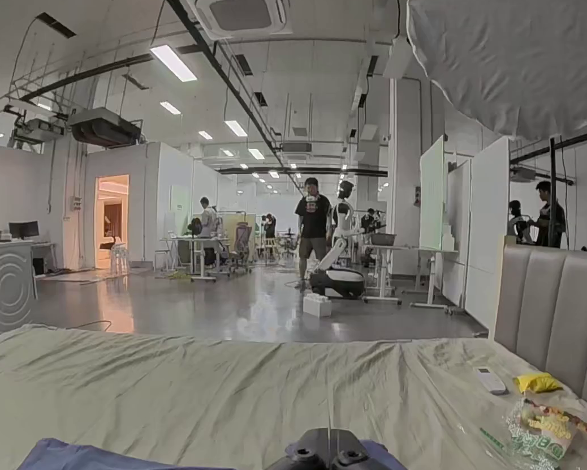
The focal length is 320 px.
From the camera, how far is the surface at 368,99? (in cm) Roughly is fine. Write numbers in words. Answer: six hundred ninety-two centimetres
Tell me the distance from the viewpoint to the surface at 462,456. (in cm) Roughly is fine. Write numbers in words. Answer: thirty-nine centimetres
Depth reading at the surface at 223,197? (in cm) Roughly is fine. Write numbers in words. Answer: seven hundred fifty-nine centimetres
Distance of the surface at 223,197 relative to the surface at 166,163? (in cm) Roughly is fine. Write numbers in words. Answer: one hundred fifty-nine centimetres
depth from camera for the surface at 574,162
(in cm) Roughly is fine. Write numbers in words. Answer: five hundred seventy-two centimetres
Measure how far the surface at 212,77 and the surface at 574,162 are from each other. (in cm) Roughly is fine. Write numbers in words. Answer: eight hundred fifty-four centimetres
Where along the depth axis is the surface at 166,163, counting from the camera? (in cm) Roughly is fine. Write numbers in words. Answer: seven hundred nineteen centimetres
